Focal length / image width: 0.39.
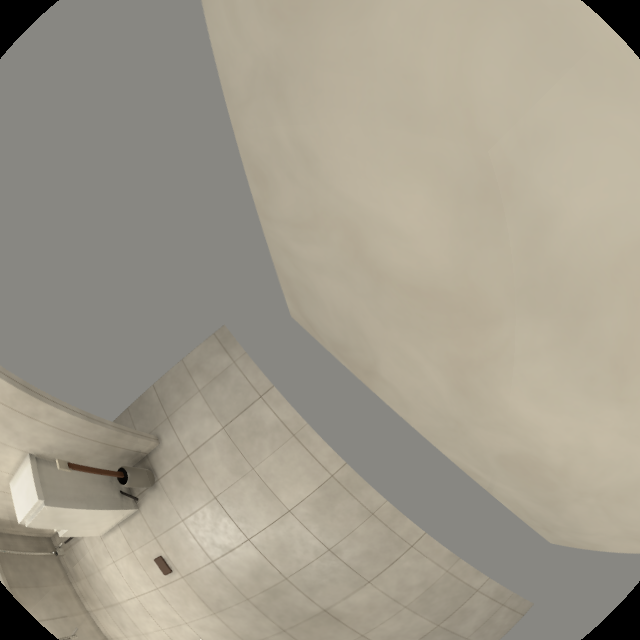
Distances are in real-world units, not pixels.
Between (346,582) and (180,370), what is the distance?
1.65 meters

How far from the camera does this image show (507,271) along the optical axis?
330mm

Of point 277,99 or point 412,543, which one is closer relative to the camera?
point 277,99

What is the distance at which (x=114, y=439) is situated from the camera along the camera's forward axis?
905mm

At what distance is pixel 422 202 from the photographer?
1.268 ft

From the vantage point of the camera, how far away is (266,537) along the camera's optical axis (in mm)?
923

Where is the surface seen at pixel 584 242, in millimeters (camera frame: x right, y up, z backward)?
(356, 104, -186)

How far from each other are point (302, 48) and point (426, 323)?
702mm

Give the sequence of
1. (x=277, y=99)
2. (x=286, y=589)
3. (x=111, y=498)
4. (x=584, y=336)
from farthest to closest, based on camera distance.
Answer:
1. (x=111, y=498)
2. (x=286, y=589)
3. (x=277, y=99)
4. (x=584, y=336)

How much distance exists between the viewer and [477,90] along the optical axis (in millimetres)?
174

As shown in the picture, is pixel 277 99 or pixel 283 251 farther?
pixel 283 251

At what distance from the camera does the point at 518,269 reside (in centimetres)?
30.9

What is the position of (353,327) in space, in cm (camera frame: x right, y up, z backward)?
(13.3, -3.0, -98.2)

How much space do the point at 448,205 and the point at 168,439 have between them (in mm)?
1746

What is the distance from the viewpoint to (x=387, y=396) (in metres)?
1.19

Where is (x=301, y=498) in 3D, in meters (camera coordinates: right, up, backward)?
(-0.094, -0.911, -1.043)

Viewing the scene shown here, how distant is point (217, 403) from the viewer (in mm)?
1361

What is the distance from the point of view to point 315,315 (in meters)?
1.25

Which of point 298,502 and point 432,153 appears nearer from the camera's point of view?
point 432,153

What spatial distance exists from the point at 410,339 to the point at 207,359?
1324mm

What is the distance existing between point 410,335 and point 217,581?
5.398 feet

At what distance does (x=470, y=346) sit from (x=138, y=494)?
1.94m

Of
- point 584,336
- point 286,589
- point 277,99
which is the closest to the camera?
point 584,336
